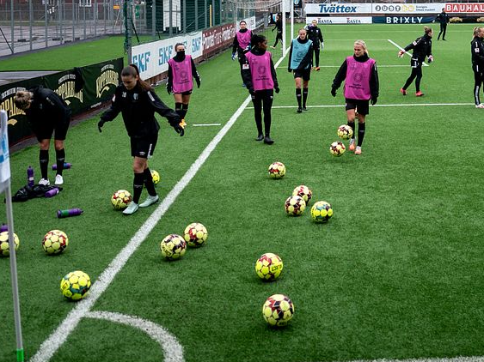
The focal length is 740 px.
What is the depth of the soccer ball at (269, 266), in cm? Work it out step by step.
Endpoints: (254, 266), (283, 266)
Actual size ≈ 29.9 cm
Apparent size = 283 - 254 = 29 px
Distance from the camera = focal length * actual size / apparent size = 740 * 29.9 / 29 = 763.0 cm
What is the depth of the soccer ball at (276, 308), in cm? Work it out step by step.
Endpoints: (278, 293), (278, 327)
Actual size ≈ 29.0 cm
Apparent size = 327 - 293 = 34 px
Distance from the camera = focal length * actual size / apparent size = 740 * 29.0 / 34 = 631.2 cm
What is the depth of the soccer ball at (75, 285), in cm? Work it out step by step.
Endpoints: (59, 284), (91, 284)
Actual size ≈ 31.0 cm
Apparent size = 91 - 59 = 32 px
Distance from the camera = focal length * actual size / apparent size = 740 * 31.0 / 32 = 716.9 cm
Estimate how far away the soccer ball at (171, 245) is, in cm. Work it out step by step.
Endpoints: (159, 247), (187, 247)
Actual size ≈ 30.6 cm
Apparent size = 187 - 159 = 28 px
Distance from the camera = focal length * actual size / apparent size = 740 * 30.6 / 28 = 808.7 cm
